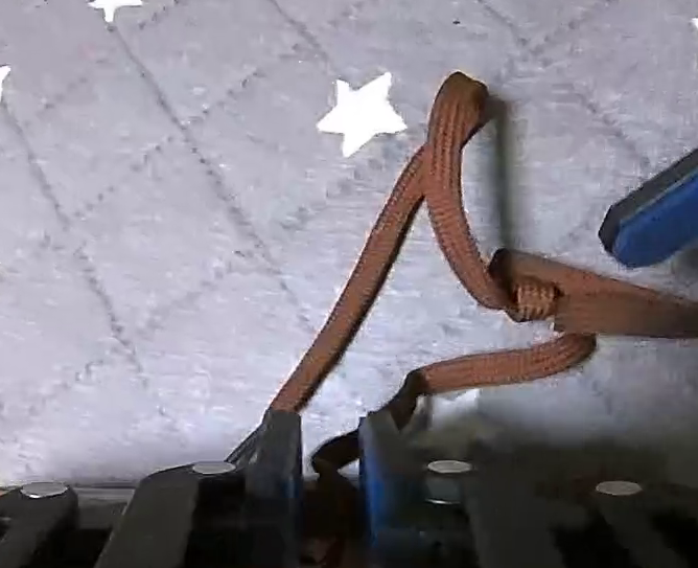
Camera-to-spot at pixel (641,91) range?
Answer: approximately 21.2 cm
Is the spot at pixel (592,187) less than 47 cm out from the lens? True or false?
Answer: true
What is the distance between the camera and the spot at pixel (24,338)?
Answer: approximately 24.7 cm
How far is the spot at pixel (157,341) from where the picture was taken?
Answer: approximately 23.2 cm
